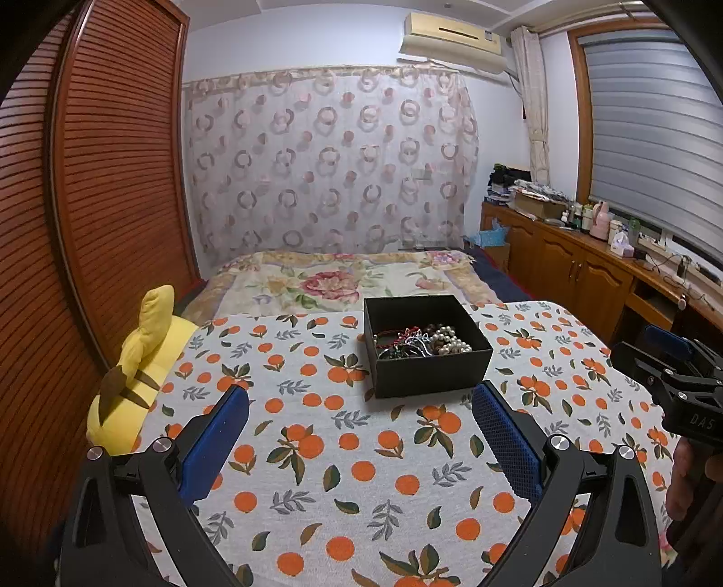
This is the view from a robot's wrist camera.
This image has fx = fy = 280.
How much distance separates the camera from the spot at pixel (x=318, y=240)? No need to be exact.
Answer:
~215 centimetres
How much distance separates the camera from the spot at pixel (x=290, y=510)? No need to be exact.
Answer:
~18 centimetres
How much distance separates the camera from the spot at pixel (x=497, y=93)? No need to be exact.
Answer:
~166 centimetres
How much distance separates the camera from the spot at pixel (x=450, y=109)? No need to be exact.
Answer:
~172 centimetres
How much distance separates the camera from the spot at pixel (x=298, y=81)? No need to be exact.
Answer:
~152 centimetres
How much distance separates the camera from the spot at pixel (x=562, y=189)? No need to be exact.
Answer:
~159 centimetres
